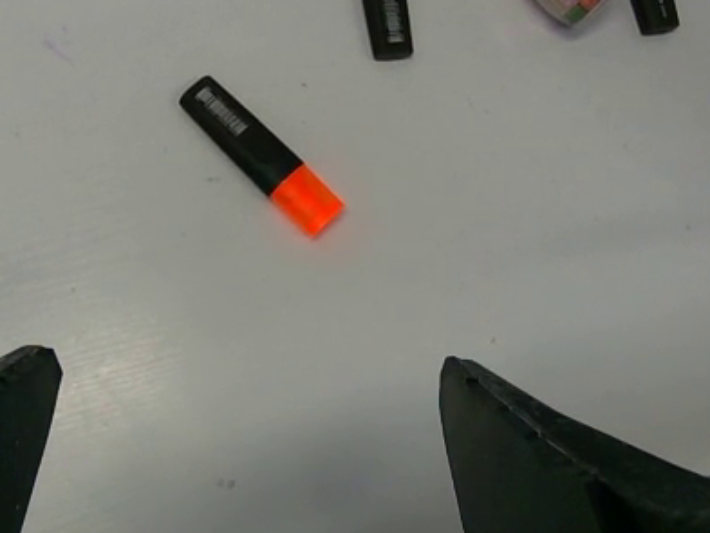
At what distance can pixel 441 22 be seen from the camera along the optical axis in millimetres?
434

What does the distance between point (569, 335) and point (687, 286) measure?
0.272 feet

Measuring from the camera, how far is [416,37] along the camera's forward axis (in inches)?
16.85

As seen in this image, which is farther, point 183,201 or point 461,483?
point 183,201

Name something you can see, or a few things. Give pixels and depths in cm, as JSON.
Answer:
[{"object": "orange marker", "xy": [259, 154], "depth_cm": 37.3}]

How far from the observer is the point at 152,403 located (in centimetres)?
34.6

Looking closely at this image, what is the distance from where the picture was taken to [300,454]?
0.360m

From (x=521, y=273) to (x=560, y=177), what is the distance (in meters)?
0.065

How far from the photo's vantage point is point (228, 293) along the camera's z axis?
367 millimetres

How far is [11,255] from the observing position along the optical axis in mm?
343

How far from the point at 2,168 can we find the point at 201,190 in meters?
0.103

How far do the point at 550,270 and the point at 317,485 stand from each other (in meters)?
0.179

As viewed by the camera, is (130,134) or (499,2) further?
(499,2)

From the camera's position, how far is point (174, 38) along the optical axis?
15.33 inches

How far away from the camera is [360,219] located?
0.395 m

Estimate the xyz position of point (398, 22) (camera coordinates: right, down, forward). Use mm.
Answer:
(24, -139, 413)

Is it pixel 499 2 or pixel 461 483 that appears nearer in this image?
pixel 461 483

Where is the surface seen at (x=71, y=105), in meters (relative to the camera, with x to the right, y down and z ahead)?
(-0.151, -0.086, 0.367)
